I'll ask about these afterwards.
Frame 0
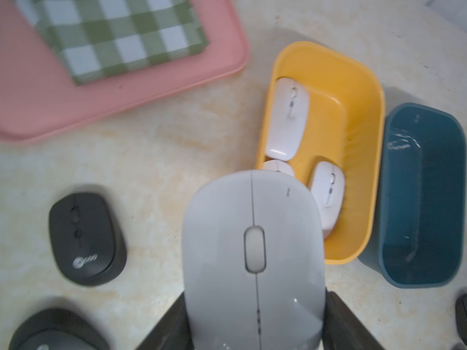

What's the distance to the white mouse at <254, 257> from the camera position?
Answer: roughly 0.066 meters
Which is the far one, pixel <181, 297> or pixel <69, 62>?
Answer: pixel <69, 62>
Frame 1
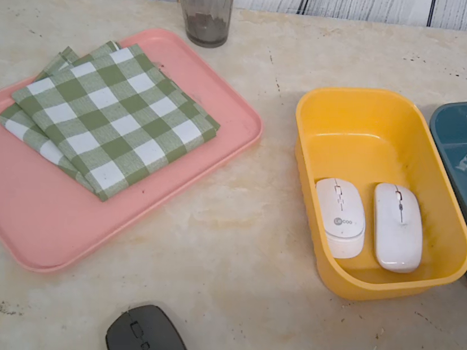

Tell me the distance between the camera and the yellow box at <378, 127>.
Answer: roughly 0.488 meters
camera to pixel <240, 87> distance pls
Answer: roughly 0.528 meters
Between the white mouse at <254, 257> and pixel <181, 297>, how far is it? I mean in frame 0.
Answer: roughly 0.030 meters
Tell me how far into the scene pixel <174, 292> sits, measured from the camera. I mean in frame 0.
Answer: roughly 0.248 meters
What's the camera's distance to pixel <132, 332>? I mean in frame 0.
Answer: roughly 0.237 meters
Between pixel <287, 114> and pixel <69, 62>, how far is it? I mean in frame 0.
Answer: roughly 0.243 meters
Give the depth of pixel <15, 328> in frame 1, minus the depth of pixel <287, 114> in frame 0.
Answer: 0.087 meters
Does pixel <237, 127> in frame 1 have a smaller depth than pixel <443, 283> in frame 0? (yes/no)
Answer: no
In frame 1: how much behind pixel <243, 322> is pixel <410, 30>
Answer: roughly 0.283 meters
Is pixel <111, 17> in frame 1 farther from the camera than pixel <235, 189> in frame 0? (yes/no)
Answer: yes
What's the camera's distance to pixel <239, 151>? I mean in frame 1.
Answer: roughly 0.463 meters
